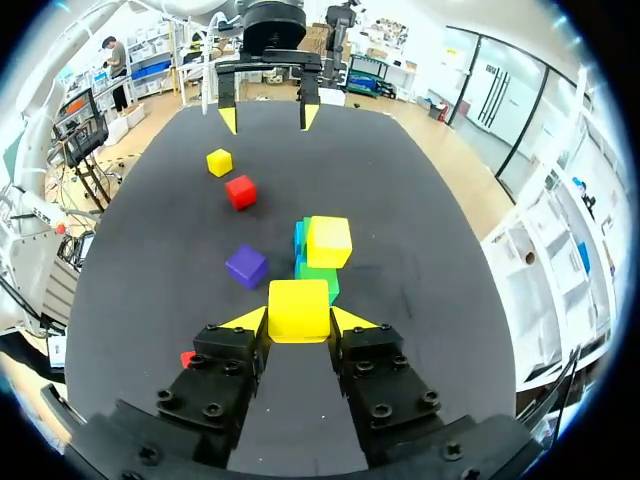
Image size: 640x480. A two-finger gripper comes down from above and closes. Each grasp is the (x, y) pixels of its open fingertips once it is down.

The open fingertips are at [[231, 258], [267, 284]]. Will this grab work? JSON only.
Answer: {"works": true}

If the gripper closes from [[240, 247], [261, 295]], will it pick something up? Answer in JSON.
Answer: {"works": true}

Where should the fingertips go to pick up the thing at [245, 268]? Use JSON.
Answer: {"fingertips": [[235, 244], [267, 300]]}

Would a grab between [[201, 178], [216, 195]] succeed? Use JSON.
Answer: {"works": false, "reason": "misses"}

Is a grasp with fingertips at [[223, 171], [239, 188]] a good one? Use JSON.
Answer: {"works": false, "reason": "finger_hits_object"}

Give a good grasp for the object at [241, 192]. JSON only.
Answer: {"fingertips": [[224, 205], [257, 189]]}

